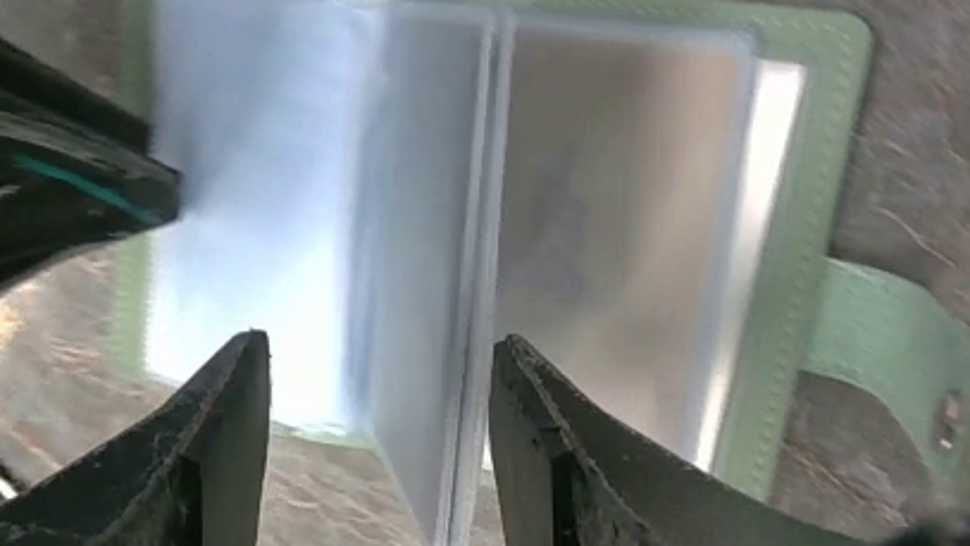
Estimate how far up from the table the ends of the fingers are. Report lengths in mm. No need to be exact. The drop is 54 mm.
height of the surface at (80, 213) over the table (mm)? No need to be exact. Its height is 34 mm.
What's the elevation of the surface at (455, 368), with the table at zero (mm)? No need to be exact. Its height is 40 mm.
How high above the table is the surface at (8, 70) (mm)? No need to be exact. It's 43 mm up.
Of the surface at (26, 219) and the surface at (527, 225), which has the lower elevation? It's the surface at (527, 225).
